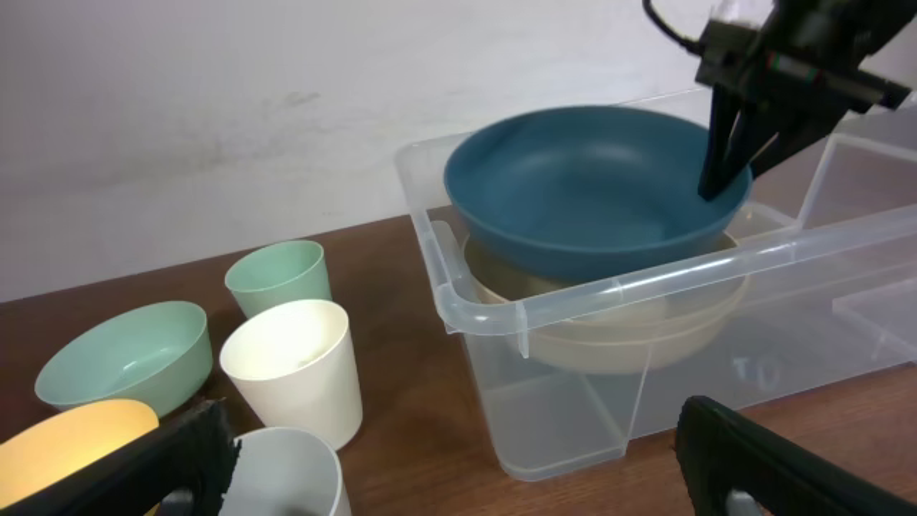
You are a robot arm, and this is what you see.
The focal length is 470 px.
| the yellow bowl at x=75, y=437 in-plane TCP correction | left by 25.2 cm; down by 16.7 cm |
| the blue bowl at x=575, y=178 left/right of gripper | right |
| measured fingertip distance to the pale green bowl at x=141, y=359 | 43.3 cm |
| lateral correction for the container at x=820, y=328 | right |
| remaining stroke from the jaw tips to the container at x=820, y=328 | 14.4 cm |
